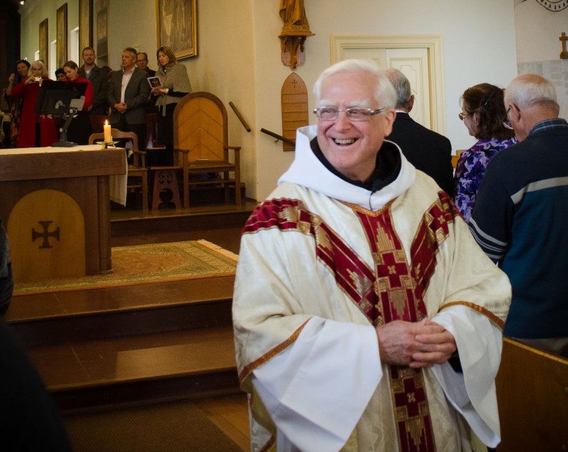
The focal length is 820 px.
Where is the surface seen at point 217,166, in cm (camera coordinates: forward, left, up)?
(964, 78, 70)

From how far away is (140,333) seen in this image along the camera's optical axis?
5.08 metres

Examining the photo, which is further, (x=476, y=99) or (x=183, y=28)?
(x=183, y=28)

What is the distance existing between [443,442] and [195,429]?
6.92 ft

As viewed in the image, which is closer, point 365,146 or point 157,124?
point 365,146

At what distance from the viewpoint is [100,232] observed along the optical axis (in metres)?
5.98

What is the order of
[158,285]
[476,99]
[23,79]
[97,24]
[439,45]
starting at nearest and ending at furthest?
[476,99]
[158,285]
[439,45]
[23,79]
[97,24]

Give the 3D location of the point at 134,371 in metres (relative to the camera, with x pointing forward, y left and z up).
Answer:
(4.37, 0.79, -0.78)

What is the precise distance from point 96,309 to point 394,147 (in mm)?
3156

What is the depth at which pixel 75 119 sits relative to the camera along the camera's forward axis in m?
10.3

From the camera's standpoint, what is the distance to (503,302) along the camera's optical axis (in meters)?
2.09

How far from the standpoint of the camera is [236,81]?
33.3 feet

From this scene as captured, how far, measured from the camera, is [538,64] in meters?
5.27

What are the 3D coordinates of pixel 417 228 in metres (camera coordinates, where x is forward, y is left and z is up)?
(2.15, -0.35, -0.01)

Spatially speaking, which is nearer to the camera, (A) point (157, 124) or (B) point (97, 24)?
(A) point (157, 124)

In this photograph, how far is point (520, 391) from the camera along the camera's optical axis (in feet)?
8.59

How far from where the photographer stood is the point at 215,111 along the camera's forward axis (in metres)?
10.0

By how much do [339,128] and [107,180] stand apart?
4.18m

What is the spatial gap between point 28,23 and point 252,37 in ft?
56.1

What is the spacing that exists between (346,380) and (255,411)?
296mm

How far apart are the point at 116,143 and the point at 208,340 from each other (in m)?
2.37

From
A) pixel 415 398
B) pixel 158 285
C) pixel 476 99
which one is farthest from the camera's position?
pixel 158 285

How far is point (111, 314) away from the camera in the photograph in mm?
4986
